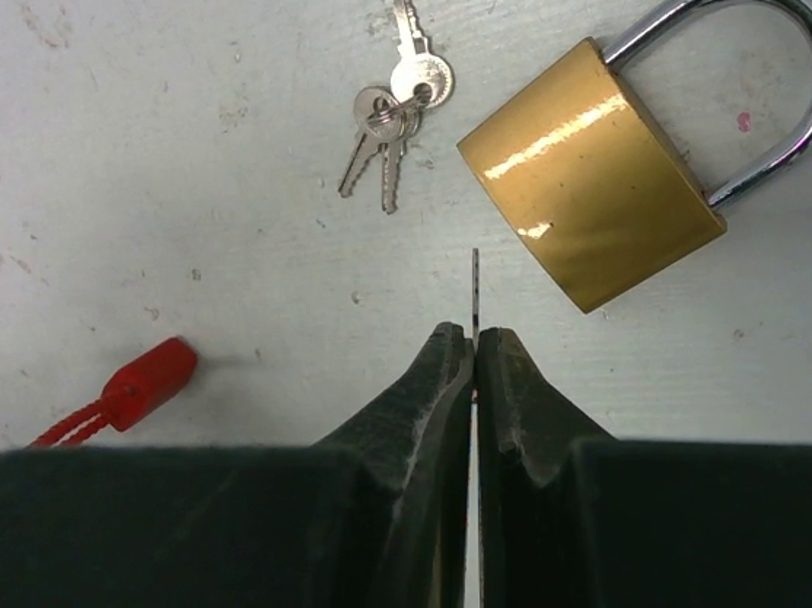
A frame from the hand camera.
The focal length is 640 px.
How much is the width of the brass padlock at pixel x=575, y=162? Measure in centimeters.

Looks like 5.6 centimeters.

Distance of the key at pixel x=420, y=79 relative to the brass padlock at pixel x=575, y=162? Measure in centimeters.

Looks like 5.9 centimeters.

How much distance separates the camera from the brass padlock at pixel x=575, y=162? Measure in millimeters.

The camera is 178 millimeters from the brass padlock at pixel x=575, y=162.

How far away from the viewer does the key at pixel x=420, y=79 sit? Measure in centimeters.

Roughly 20.1 centimeters from the viewpoint.

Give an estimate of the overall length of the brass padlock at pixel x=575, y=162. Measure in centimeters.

Looks like 9.7 centimeters.

